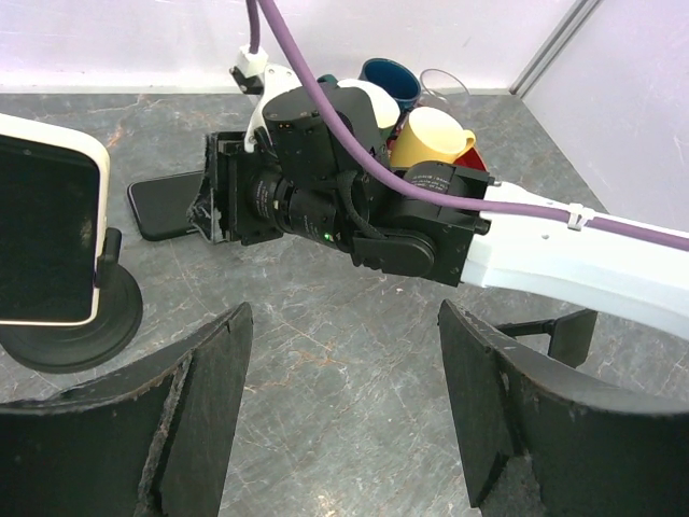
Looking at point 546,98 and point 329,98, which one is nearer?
point 329,98

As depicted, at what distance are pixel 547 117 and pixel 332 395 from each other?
29.98 inches

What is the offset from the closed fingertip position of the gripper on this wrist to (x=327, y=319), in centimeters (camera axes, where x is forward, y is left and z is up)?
(31.5, 2.3, -4.6)

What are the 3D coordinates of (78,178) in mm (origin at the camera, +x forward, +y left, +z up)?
(195, 127, 38)

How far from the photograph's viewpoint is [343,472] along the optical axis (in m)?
0.39

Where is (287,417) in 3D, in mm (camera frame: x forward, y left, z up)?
(397, 59, -148)

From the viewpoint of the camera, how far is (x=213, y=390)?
0.351 ft

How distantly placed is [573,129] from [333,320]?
67.5 cm

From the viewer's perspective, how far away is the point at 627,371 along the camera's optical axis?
0.58 meters

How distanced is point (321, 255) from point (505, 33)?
58.4 centimetres

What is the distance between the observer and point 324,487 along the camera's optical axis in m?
0.38

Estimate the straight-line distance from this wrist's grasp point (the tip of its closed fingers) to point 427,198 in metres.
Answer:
0.13

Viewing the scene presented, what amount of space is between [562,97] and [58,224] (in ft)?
2.98

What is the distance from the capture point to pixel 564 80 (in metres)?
0.83

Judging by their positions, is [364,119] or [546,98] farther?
[546,98]

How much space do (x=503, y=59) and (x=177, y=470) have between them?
92.7 centimetres

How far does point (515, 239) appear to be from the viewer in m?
0.26

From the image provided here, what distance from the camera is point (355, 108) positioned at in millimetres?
255

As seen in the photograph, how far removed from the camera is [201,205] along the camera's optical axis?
39.7 centimetres

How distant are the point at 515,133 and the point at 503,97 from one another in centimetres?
10.8

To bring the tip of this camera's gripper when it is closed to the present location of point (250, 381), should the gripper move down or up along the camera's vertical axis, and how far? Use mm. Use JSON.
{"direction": "down", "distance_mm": 98}

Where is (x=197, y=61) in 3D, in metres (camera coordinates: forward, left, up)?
(0.573, 0.210, 0.271)

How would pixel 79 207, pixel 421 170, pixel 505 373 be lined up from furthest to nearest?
pixel 421 170
pixel 79 207
pixel 505 373

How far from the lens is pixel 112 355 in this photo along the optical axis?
37.2 cm

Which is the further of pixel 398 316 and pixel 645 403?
pixel 398 316

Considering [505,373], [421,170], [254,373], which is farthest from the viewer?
[254,373]

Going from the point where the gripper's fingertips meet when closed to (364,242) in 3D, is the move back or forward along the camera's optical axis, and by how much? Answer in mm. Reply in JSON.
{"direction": "forward", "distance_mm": 136}
